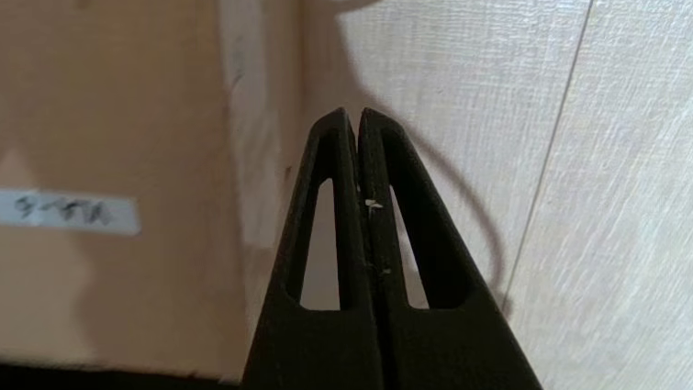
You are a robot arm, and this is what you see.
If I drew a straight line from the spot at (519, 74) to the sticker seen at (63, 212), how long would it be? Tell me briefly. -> roughly 20.8 cm
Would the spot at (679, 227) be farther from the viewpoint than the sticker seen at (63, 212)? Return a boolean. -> True
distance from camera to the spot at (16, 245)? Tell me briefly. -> Roughly 14.8 cm.
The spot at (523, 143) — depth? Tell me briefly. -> Roughly 29.8 cm from the viewpoint.
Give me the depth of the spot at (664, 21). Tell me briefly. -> Around 25.2 cm.
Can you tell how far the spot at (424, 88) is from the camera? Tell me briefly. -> Its depth is about 28.2 cm.
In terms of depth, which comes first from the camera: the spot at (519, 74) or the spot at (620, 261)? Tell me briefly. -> The spot at (519, 74).
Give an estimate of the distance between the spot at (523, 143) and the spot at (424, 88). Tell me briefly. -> 5.9 cm
